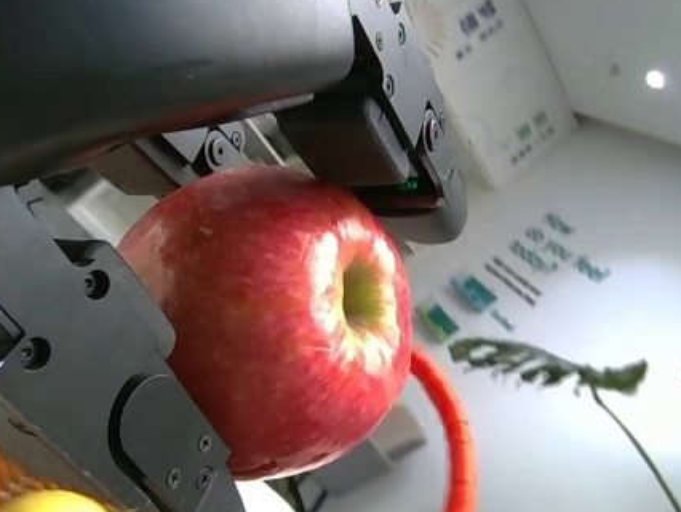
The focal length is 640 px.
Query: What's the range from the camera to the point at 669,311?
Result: About 299.0 cm from the camera.
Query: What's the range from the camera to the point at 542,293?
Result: About 349.7 cm from the camera.
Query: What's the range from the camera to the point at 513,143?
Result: About 429.1 cm from the camera.
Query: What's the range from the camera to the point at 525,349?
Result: About 210.1 cm from the camera.
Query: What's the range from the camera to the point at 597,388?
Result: About 195.7 cm from the camera.
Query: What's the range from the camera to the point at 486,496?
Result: About 288.7 cm from the camera.
